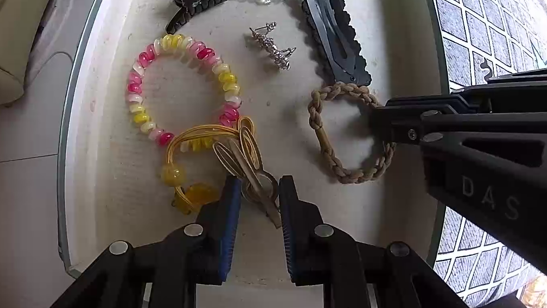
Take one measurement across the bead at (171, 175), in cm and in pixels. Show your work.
Real size ≈ 1.4 cm
Edge pixels: (162, 166), (181, 184)
Apparent size = √((181 − 162)² + (184 − 166)²) = 26 px
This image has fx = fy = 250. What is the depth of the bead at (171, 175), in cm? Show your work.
Depth = focal length × real size ÷ apparent size = 250 × 1.4 ÷ 26 = 13.5 cm
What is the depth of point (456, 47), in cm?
15.1
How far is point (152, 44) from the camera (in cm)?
13.8
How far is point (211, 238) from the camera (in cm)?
7.6
